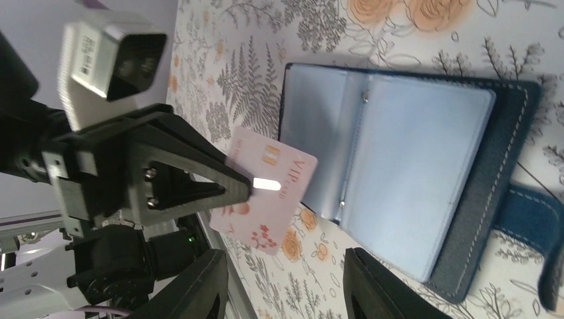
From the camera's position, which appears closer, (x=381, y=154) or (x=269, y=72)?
(x=381, y=154)

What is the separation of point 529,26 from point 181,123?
0.191 m

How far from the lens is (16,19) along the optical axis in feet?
1.279

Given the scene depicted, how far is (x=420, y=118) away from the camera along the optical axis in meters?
0.136

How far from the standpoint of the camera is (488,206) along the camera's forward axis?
0.389 ft

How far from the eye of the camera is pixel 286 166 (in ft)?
0.571

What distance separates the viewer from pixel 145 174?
6.96 inches

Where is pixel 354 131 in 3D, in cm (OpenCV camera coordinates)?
(4.2, -1.8, 17.1)

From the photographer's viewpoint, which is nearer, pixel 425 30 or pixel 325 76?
pixel 425 30

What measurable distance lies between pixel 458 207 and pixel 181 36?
0.434 m

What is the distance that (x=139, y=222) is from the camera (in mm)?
191

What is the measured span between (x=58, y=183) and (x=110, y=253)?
0.224 m

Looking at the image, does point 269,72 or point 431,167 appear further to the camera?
point 269,72

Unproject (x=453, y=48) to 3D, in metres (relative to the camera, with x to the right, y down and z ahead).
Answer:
(0.079, -0.053, 0.131)

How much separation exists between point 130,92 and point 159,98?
430 millimetres

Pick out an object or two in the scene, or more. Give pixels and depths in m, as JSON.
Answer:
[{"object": "white card", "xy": [266, 199], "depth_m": 0.187}, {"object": "open holder", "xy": [412, 173], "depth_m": 0.141}]

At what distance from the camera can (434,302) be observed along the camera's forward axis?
14.9 centimetres

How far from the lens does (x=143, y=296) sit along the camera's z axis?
1.207 feet
